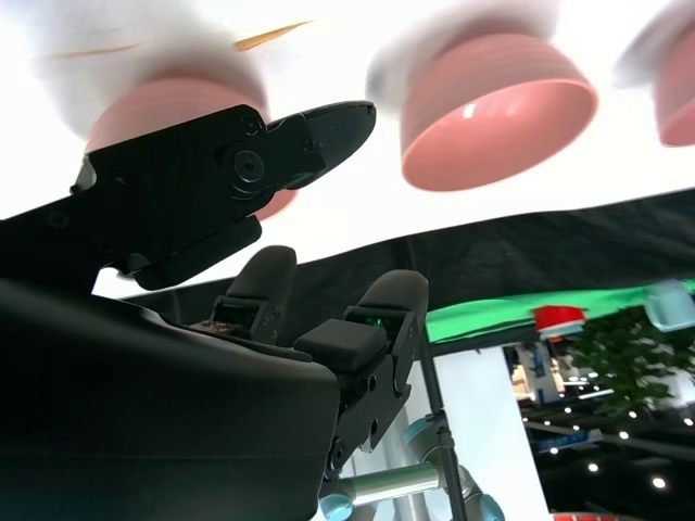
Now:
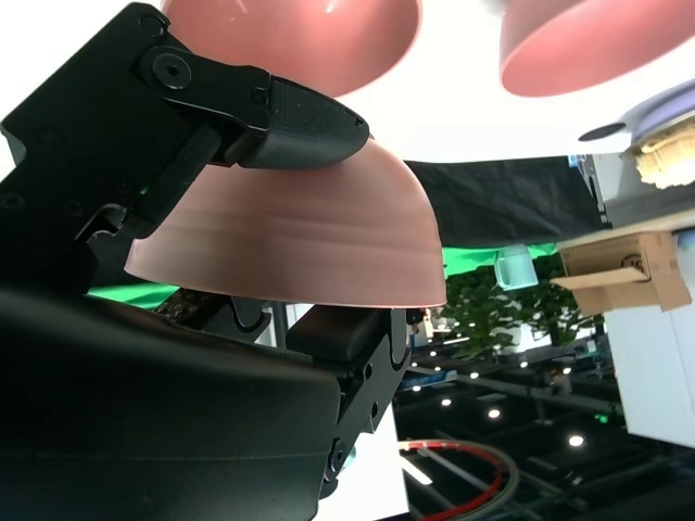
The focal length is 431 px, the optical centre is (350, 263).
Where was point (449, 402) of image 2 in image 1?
[596, 467]
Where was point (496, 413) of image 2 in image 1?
[662, 481]
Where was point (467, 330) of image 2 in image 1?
[606, 381]
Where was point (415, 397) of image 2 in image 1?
[554, 461]
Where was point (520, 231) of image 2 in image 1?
[669, 266]
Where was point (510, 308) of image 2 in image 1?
[661, 353]
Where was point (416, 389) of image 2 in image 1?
[553, 451]
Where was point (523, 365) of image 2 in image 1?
[688, 422]
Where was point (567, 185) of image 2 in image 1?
out of view
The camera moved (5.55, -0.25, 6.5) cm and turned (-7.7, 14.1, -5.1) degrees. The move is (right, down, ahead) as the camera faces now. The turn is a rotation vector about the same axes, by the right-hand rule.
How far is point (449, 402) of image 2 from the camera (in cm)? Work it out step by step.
Match in image 1: (596, 467)
Lens distortion: small
Without the rotation = (596, 467) rotated by (7.7, -14.1, 5.1) degrees = (449, 398)
Shift in y = 398 − 402 = -4 px, too small to triangulate
Depth by eye ≈ 568.9 cm
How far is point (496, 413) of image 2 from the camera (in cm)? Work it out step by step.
Match in image 1: (662, 481)
Lens distortion: small
Without the rotation = (662, 481) rotated by (7.7, -14.1, 5.1) degrees = (497, 409)
Shift in y = 409 − 413 = -4 px, too small to triangulate
Depth by eye ≈ 533.4 cm
